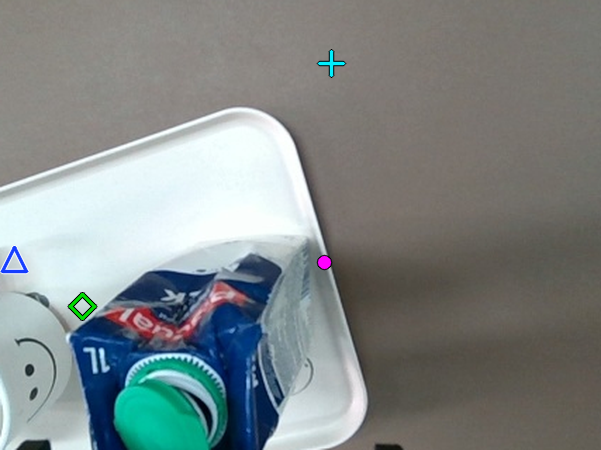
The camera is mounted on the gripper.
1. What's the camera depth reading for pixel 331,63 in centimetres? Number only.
33.0
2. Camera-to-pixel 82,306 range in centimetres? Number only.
35.2
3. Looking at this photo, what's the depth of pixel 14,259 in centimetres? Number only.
35.1
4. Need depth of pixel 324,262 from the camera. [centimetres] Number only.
33.8
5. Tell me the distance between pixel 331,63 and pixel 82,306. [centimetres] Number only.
22.3
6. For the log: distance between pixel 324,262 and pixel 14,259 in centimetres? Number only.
20.7
